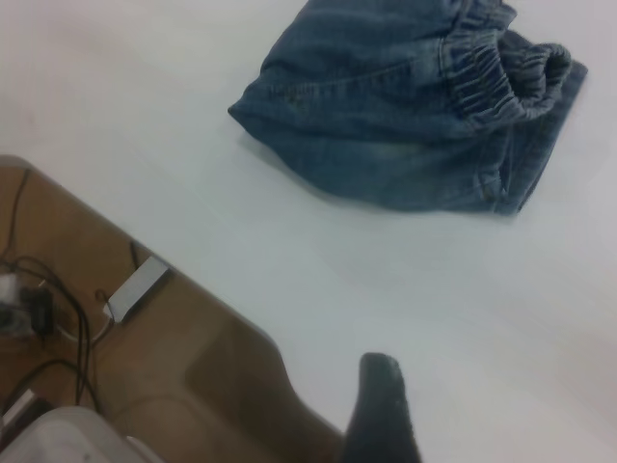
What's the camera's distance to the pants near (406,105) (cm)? 45.2
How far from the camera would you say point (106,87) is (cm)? 59.7
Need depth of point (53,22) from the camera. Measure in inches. 25.6
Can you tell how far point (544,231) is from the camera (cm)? 47.6
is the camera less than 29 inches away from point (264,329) Yes
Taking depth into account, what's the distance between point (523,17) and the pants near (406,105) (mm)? 215
